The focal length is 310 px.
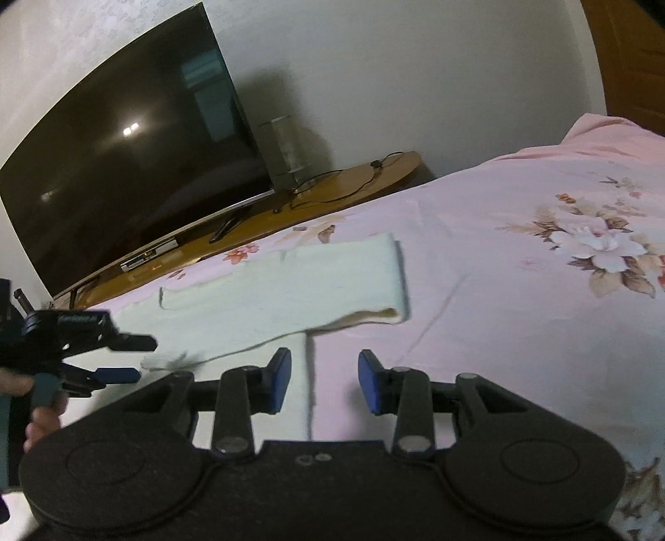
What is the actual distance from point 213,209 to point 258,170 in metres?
0.195

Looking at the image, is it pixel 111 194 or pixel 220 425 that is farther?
pixel 111 194

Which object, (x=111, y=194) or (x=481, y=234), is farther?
(x=111, y=194)

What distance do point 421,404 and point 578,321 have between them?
0.191m

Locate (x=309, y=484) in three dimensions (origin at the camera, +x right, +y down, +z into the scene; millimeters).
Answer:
(-2, 35, 47)

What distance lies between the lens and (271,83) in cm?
94.6

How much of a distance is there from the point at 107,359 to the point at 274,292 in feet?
0.845

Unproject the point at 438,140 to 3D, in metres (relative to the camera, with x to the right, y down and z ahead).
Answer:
(0.450, -0.557, 1.066)

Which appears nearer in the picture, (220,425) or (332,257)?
(220,425)

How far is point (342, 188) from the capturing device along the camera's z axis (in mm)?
905

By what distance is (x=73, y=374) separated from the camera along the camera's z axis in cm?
19.8

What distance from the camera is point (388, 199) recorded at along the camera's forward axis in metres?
0.484

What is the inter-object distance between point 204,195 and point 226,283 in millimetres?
616

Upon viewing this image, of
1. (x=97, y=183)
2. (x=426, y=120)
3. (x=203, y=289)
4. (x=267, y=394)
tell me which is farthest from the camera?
(x=426, y=120)

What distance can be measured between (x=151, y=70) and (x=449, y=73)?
3.450 ft

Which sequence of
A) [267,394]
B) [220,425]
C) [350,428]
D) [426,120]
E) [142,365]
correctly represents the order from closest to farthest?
[220,425], [267,394], [350,428], [142,365], [426,120]

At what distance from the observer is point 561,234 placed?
0.257 meters

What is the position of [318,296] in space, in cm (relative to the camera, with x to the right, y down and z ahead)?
(-0.5, 1.3, 31.2)

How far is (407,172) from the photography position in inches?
33.80

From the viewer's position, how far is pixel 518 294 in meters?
0.221

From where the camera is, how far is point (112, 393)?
0.893 ft

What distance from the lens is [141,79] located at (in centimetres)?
68.3

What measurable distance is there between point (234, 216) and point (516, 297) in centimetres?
89.7
